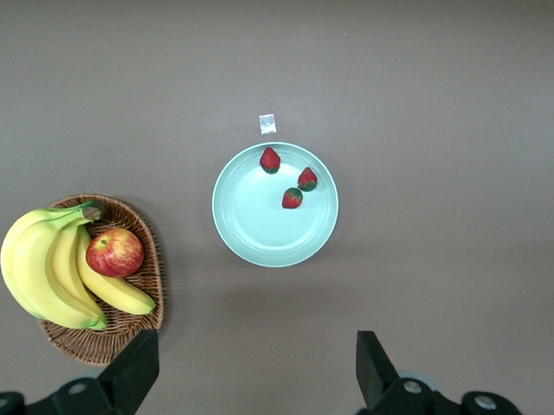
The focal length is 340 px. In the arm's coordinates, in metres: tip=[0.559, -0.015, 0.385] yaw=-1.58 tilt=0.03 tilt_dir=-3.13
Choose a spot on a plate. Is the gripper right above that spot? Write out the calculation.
Plate: at (270, 235)
Going straight down, the gripper lands at: (273, 221)
Offset right in the image ≈ -0.006 m
Offset up in the image ≈ -0.024 m
Image right, in the arm's axes = (cos(yaw), sin(yaw)) = (cos(-1.58), sin(-1.58)) = (-0.009, -1.000)
Image up, in the arm's axes = (-sin(yaw), cos(yaw)) = (1.000, -0.009)
Move = offset right × image right + offset up × image up = -0.006 × (-0.009, -1.000) + (-0.024) × (1.000, -0.009) = (-0.024, 0.006) m
Target = tip + move = (0.559, -0.015) + (-0.024, 0.006) = (0.535, -0.009) m
Length of the move = √((-0.024)² + 0.006²) = 0.025 m
Lined up (within 0.02 m)? 0.025 ≥ 0.02, so no
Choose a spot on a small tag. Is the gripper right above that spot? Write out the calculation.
Small tag: at (266, 120)
Going straight down, the gripper lands at: (273, 221)
Offset right in the image ≈ -0.008 m
Offset up in the image ≈ 0.161 m
Image right, in the arm's axes = (cos(yaw), sin(yaw)) = (cos(-1.58), sin(-1.58)) = (-0.009, -1.000)
Image up, in the arm's axes = (-sin(yaw), cos(yaw)) = (1.000, -0.009)
Move = offset right × image right + offset up × image up = -0.008 × (-0.009, -1.000) + 0.161 × (1.000, -0.009) = (0.161, 0.007) m
Target = tip + move = (0.559, -0.015) + (0.161, 0.007) = (0.720, -0.008) m
Length of the move = √(0.161² + 0.007²) = 0.161 m
Lined up (within 0.02 m)? 0.161 ≥ 0.02, so no
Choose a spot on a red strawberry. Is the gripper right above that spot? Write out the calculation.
Red strawberry: at (270, 162)
Going straight down, the gripper lands at: (273, 221)
Offset right in the image ≈ -0.002 m
Offset up in the image ≈ 0.094 m
Image right, in the arm's axes = (cos(yaw), sin(yaw)) = (cos(-1.58), sin(-1.58)) = (-0.009, -1.000)
Image up, in the arm's axes = (-sin(yaw), cos(yaw)) = (1.000, -0.009)
Move = offset right × image right + offset up × image up = -0.002 × (-0.009, -1.000) + 0.094 × (1.000, -0.009) = (0.094, 0.001) m
Target = tip + move = (0.559, -0.015) + (0.094, 0.001) = (0.653, -0.014) m
Length of the move = √(0.094² + 0.001²) = 0.094 m
Lined up (within 0.02 m)? 0.094 ≥ 0.02, so no
